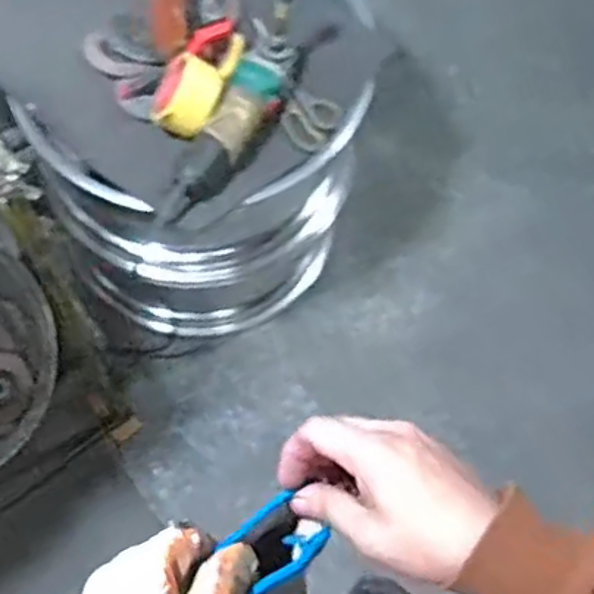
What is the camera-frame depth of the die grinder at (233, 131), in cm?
108.4
